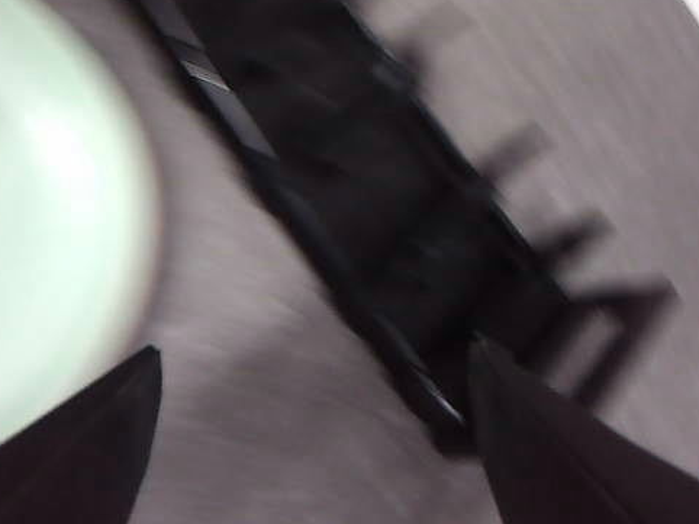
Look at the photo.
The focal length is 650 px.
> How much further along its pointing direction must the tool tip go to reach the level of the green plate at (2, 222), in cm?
Still 13.6 centimeters.
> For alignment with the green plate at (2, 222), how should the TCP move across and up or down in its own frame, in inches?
Go 4.9 inches left and 1.0 inches down.
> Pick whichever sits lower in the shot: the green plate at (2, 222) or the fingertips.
The fingertips are lower in the shot.
